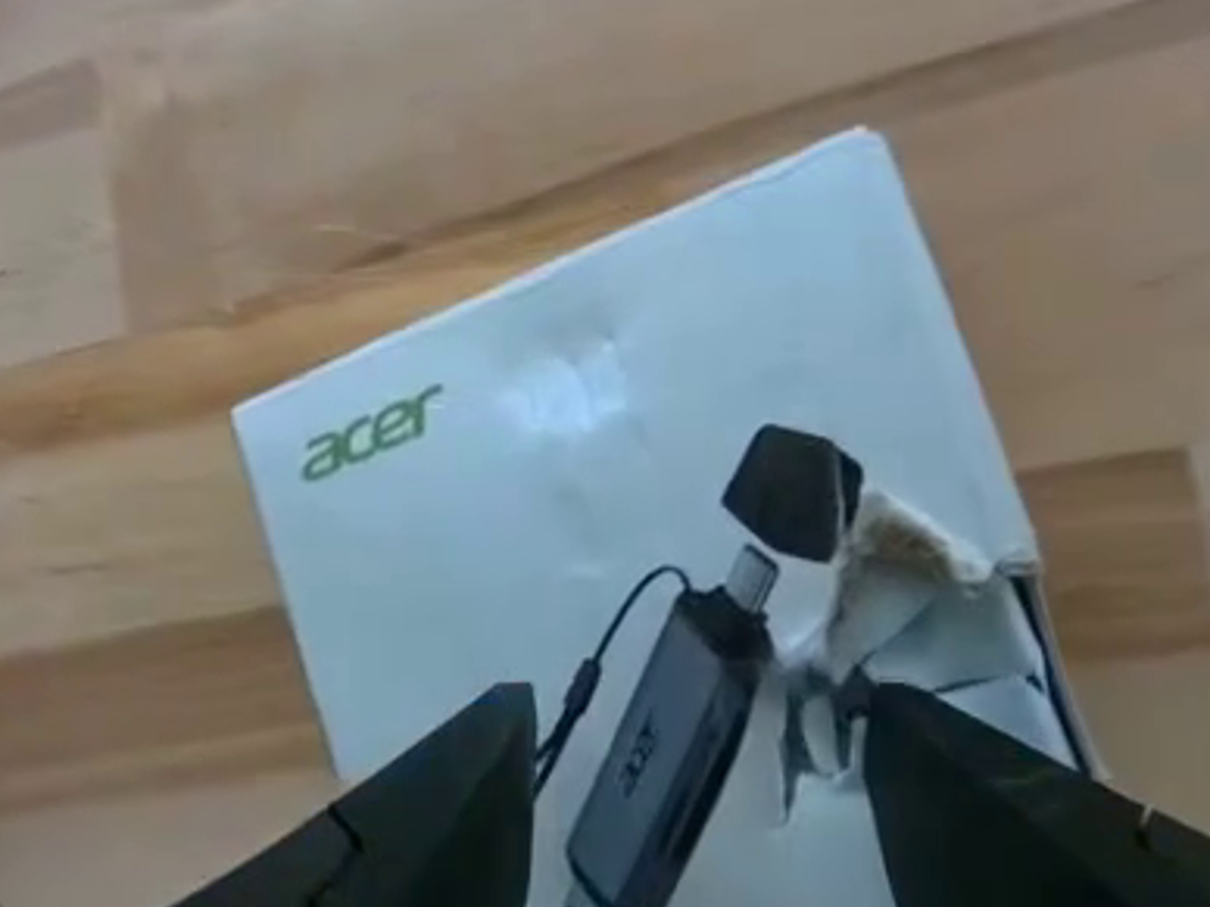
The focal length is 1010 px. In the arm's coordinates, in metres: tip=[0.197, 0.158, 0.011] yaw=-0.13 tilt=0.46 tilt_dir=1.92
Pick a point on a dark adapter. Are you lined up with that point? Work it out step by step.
Dark adapter: at (653, 746)
Where the gripper would land: (722, 711)
Gap right in the picture ~ -0.009 m
Gap up in the picture ~ -0.004 m
Picture right, in the arm's axes = (cos(yaw), sin(yaw)) = (cos(-0.13), sin(-0.13)) = (0.992, -0.130)
Picture up, in the arm's axes = (-sin(yaw), cos(yaw)) = (0.130, 0.992)
Move = gap right * picture right + gap up * picture up = -0.009 * (0.992, -0.130) + (-0.004) * (0.130, 0.992) = (-0.009, -0.003) m
Target = tip + move = (0.197, 0.158) + (-0.009, -0.003) = (0.188, 0.155) m
Distance to move = sqrt((-0.009)**2 + (-0.003)**2) = 0.009 m
Lined up (within 0.02 m)? 0.009 < 0.02, so yes
